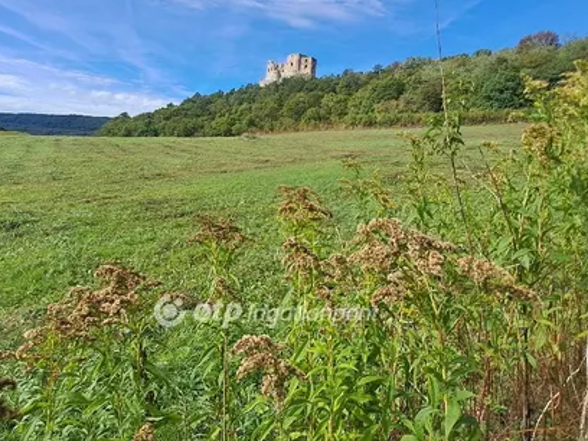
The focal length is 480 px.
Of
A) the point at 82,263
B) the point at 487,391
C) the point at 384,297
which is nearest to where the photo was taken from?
the point at 384,297

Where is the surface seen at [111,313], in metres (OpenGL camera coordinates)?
(-0.74, -0.37, -1.90)

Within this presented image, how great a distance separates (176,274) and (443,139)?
6.29 metres

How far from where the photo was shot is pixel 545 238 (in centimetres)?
278

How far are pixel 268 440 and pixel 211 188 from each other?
1706 centimetres

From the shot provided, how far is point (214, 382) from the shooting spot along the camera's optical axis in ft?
10.3

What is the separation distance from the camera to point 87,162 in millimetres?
30281

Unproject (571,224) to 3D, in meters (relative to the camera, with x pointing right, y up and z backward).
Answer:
(1.44, -0.01, -2.57)

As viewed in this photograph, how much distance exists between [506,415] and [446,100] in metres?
1.82

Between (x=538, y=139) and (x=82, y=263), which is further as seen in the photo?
(x=82, y=263)

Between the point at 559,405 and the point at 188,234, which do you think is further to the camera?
the point at 188,234

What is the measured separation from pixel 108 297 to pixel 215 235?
0.71 m

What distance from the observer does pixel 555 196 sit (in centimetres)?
277

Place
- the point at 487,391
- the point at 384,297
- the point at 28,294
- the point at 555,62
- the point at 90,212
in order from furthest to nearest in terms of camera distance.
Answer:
1. the point at 555,62
2. the point at 90,212
3. the point at 28,294
4. the point at 487,391
5. the point at 384,297

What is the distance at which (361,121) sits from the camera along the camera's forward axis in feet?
187

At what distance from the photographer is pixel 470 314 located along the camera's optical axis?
7.34ft

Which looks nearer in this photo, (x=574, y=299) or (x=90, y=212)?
(x=574, y=299)

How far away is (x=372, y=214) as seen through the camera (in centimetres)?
427

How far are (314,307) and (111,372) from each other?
988mm

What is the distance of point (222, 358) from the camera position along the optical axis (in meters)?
2.73

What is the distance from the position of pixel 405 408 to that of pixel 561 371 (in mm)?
836

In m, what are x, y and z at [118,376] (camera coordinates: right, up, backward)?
(-0.85, -0.76, -2.31)

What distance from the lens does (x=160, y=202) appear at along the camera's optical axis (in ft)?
53.7
